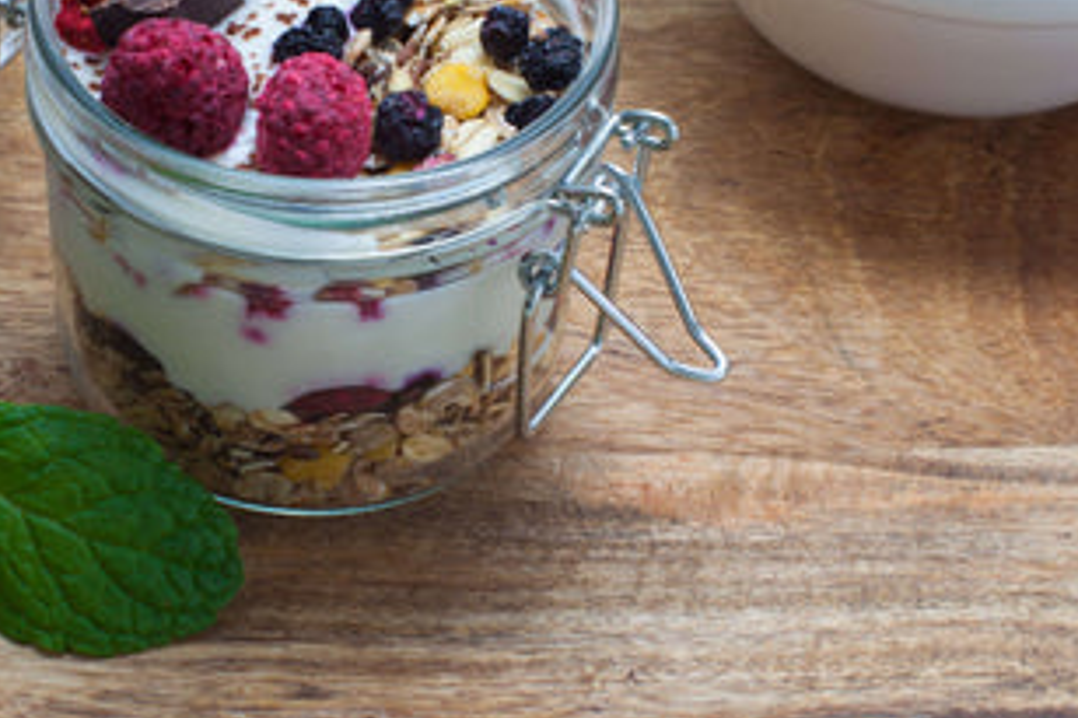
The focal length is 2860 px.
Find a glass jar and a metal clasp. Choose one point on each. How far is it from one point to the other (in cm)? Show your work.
Glass jar: at (152, 222), depth: about 43.2 cm
Metal clasp: at (617, 215), depth: about 44.6 cm
Difference across the image: about 7.2 cm
Depth difference = 44.6 - 43.2 = 1.4 cm
Straight-line distance = sqrt(difference across the image^2 + depth difference^2) = sqrt(7.2^2 + 1.4^2) = 7.3 cm
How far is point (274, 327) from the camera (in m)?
0.436
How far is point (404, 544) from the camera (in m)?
0.473
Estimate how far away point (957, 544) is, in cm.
47.4
